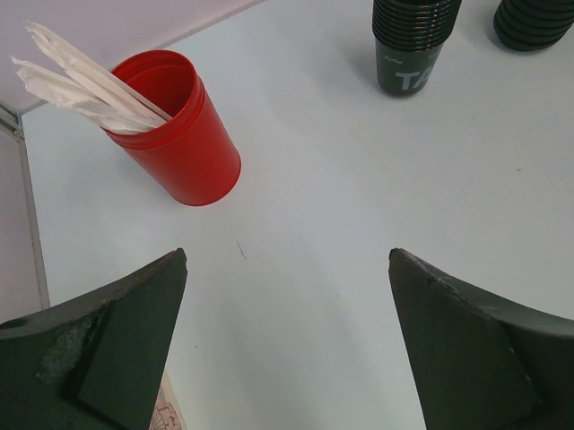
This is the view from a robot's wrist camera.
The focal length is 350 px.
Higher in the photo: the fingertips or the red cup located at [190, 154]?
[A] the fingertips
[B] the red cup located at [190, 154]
[B]
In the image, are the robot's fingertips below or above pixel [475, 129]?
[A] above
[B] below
[B]
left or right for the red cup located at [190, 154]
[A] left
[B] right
[A]
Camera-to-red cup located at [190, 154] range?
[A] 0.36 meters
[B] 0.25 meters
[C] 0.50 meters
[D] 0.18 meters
[A]
